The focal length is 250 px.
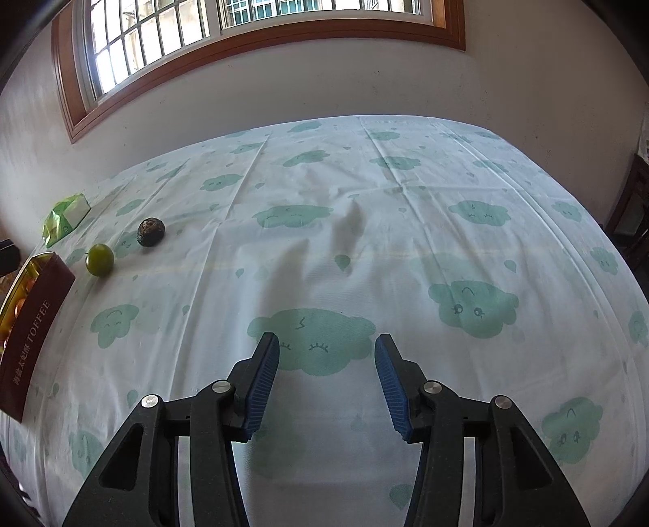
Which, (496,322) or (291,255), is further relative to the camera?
(291,255)

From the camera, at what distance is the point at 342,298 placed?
15.8 cm

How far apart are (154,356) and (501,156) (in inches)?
20.84

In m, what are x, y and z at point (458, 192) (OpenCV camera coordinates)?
(0.147, -0.090, 0.235)

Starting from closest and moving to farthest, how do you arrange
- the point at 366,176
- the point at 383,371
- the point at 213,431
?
the point at 213,431, the point at 383,371, the point at 366,176

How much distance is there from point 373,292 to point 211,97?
0.80 meters

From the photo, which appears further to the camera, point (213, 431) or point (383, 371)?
point (383, 371)

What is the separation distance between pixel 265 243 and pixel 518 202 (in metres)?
0.28

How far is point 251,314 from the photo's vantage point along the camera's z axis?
15.4 cm

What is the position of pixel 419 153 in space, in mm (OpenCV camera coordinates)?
(136, -174, 311)

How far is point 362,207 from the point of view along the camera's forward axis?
0.22 m

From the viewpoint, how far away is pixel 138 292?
179 millimetres

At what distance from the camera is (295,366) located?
12.9cm

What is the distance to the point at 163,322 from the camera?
0.15m

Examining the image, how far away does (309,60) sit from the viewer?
515mm

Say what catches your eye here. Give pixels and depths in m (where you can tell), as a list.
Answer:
- tin (37, 320)
- tomato (99, 260)
- dark fruit (150, 231): 0.216 m

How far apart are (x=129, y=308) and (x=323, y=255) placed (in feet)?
0.58

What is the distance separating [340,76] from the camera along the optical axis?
1.814 feet
